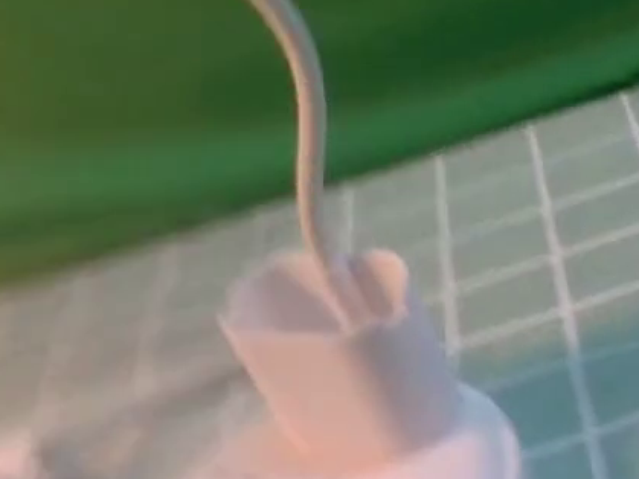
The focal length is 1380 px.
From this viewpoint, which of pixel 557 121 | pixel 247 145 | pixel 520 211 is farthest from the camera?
pixel 247 145

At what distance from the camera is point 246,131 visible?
2.335ft

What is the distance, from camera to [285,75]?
2.275 feet

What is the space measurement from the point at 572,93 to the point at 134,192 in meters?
0.230

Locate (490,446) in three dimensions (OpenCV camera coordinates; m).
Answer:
(0.056, 0.068, 0.449)

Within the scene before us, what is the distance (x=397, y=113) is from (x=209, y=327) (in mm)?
142

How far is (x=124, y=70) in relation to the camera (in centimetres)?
69.9

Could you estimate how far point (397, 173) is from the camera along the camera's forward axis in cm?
68.7

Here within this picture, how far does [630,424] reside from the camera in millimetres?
472

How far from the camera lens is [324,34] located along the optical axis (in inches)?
26.28

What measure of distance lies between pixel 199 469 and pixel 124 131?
0.862ft

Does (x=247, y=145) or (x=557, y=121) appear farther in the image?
(x=247, y=145)

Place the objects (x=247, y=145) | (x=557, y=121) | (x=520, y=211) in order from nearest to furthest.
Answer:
(x=520, y=211) < (x=557, y=121) < (x=247, y=145)

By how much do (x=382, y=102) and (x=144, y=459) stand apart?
0.714 feet

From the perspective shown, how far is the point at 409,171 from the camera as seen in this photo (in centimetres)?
68.2

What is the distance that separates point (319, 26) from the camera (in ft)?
2.184

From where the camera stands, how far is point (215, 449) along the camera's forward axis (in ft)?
1.656

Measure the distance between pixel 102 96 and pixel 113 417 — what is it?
7.06 inches

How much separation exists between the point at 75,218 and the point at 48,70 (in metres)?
0.079

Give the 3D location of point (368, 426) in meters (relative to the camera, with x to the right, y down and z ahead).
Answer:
(0.016, 0.061, 0.455)

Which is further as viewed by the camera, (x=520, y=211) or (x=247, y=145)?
(x=247, y=145)

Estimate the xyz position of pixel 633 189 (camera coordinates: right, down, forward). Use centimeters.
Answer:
(13.6, -2.1, 58.8)
